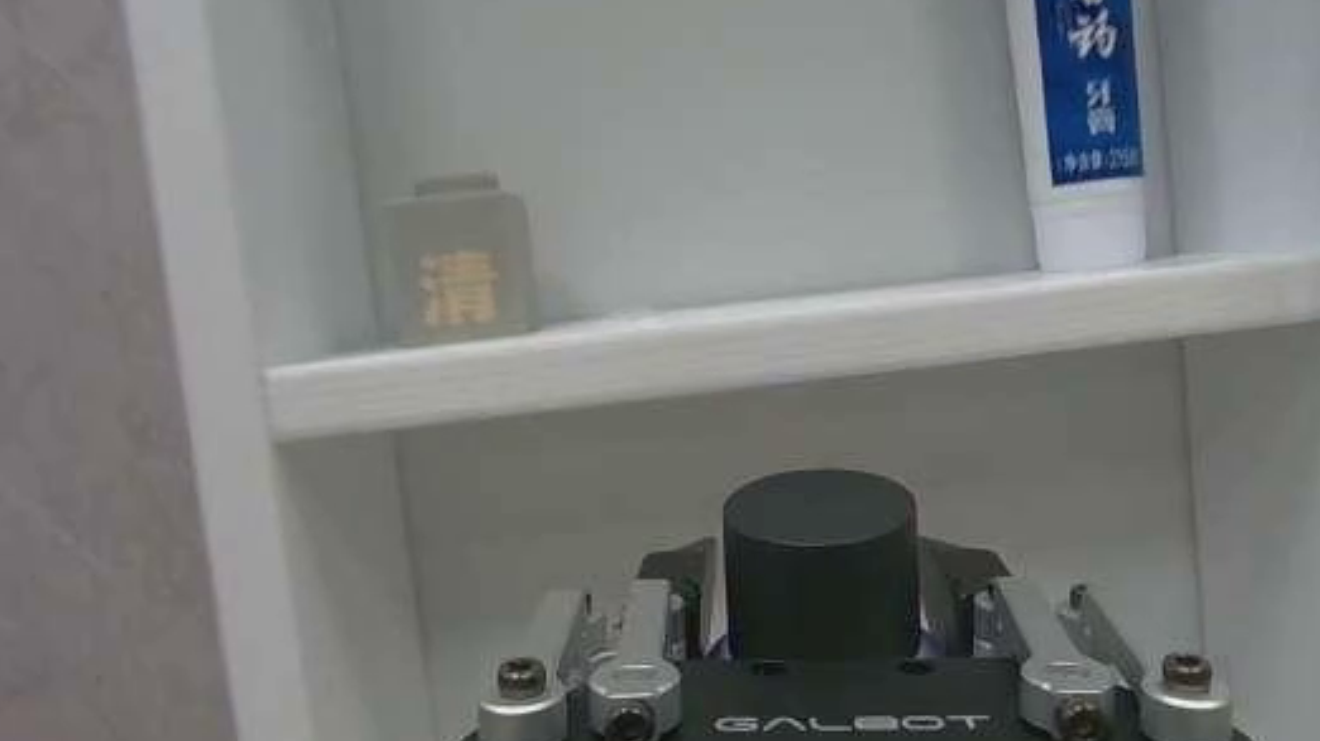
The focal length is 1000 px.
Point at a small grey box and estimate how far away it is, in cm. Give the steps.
Location: (456, 236)
Edges: (387, 266), (530, 252)
Apparent size = sqrt((530 - 387)^2 + (266 - 252)^2) = 144 px
Real size ≈ 3.8 cm
Depth = focal length * real size / apparent size = 1000 * 3.8 / 144 = 26.4 cm
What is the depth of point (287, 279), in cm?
25.0
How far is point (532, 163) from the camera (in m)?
0.32
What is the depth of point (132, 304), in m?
0.32
